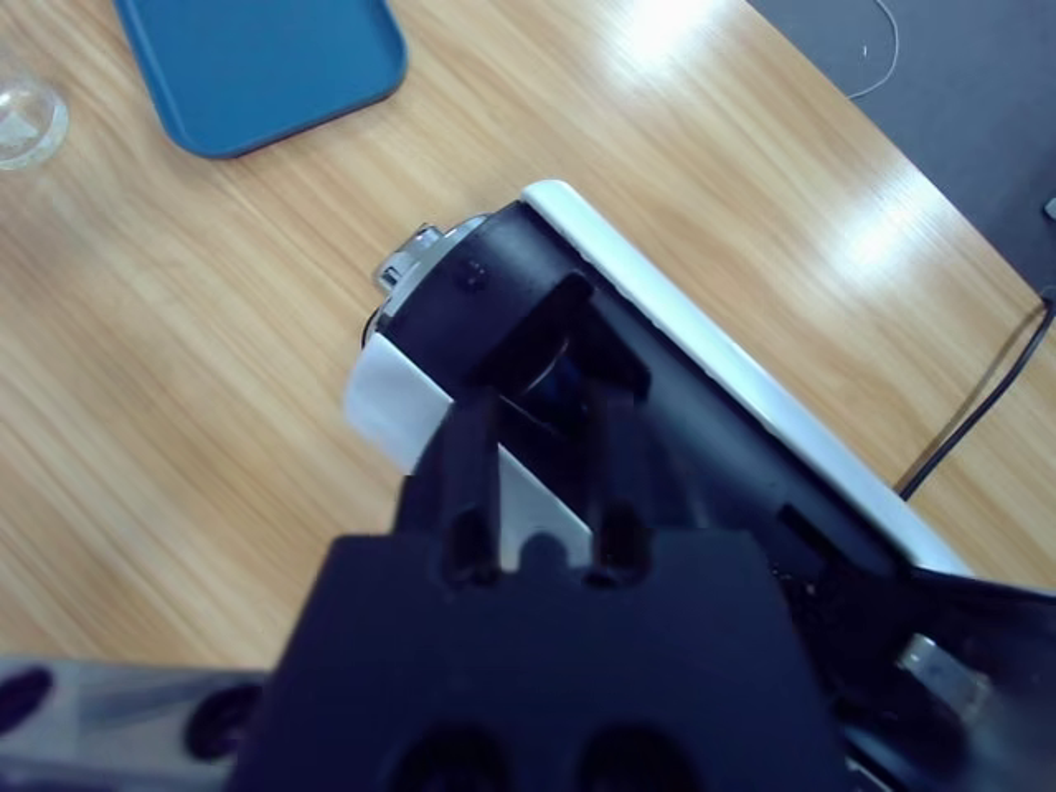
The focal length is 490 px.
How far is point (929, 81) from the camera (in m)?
1.30
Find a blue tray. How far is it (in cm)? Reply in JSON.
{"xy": [264, 68], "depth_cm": 33.3}
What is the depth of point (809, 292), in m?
0.37
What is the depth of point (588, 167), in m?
0.36
